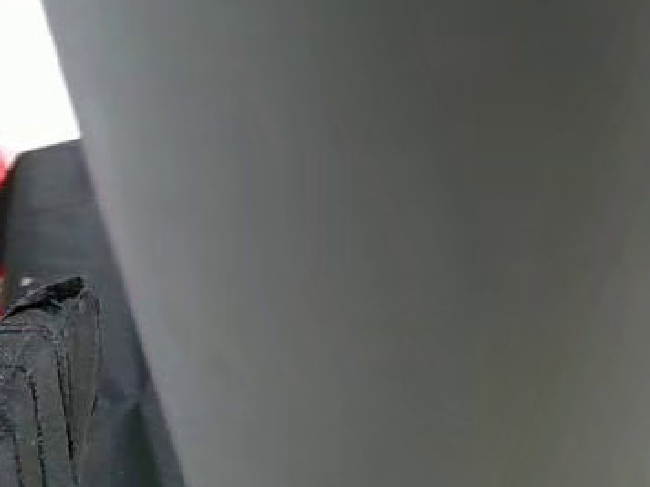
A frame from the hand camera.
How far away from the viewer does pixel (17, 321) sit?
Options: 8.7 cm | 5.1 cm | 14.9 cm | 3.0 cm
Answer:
8.7 cm
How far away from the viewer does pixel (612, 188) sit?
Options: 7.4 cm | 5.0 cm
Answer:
5.0 cm
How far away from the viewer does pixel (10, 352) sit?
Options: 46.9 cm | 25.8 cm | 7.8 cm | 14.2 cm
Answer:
7.8 cm
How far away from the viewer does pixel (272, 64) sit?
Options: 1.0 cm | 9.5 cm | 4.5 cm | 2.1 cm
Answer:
4.5 cm
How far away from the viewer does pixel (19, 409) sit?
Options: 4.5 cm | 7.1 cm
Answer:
7.1 cm
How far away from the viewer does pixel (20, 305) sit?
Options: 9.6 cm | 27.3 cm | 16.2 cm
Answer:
9.6 cm
